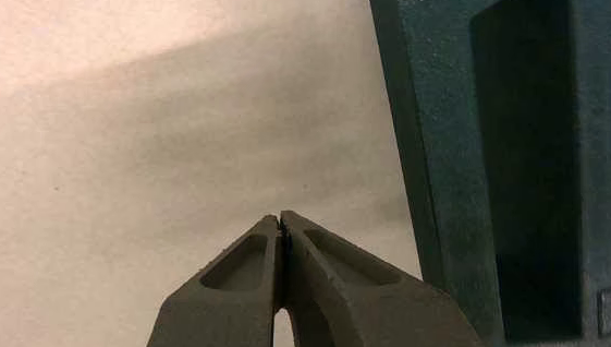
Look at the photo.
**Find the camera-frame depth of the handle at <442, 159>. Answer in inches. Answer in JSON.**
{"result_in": 4.8}

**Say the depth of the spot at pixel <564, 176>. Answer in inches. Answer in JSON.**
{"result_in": 5.2}

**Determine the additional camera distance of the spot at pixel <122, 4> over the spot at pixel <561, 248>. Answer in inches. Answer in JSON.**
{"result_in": 1.1}

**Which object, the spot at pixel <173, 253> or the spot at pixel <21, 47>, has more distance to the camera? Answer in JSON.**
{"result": "spot at pixel <173, 253>"}

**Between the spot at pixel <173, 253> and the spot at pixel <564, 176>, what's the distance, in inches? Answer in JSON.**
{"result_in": 6.3}

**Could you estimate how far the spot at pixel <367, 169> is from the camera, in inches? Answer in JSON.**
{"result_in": 8.5}

